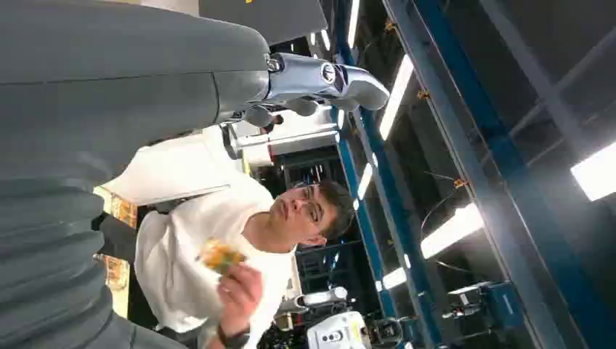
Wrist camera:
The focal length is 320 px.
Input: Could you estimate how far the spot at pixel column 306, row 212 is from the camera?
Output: 81.4 cm
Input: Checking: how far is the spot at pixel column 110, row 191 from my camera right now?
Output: 65.1 cm
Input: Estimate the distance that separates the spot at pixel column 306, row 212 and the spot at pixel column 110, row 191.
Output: 44.3 cm
